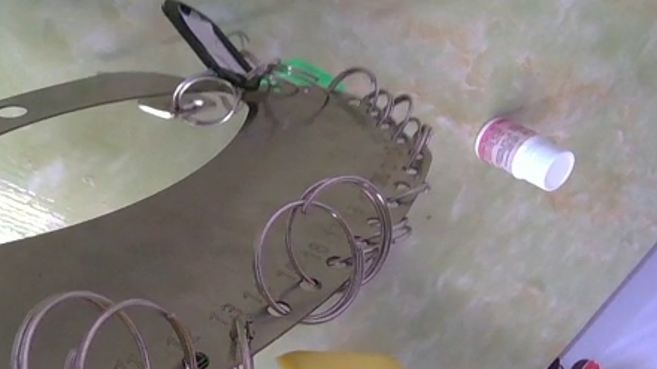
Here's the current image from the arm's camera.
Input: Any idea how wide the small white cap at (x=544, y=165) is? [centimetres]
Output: 3 cm
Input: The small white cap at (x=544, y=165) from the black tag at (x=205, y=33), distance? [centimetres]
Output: 21 cm
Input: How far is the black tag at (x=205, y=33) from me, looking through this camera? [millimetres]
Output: 231 mm
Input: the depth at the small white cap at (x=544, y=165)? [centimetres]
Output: 33 cm
